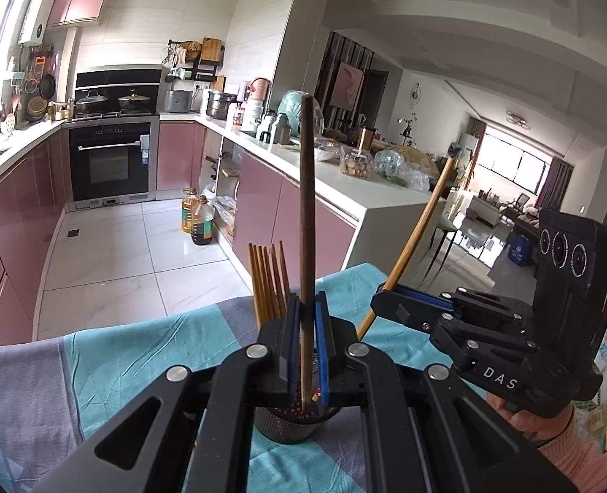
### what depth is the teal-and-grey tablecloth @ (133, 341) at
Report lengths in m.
about 0.259m

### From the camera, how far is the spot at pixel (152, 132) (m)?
about 1.640m

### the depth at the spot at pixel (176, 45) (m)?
about 1.637m

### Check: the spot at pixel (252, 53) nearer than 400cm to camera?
yes

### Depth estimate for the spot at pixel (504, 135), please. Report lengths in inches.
about 168.5in

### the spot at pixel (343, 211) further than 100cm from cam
no

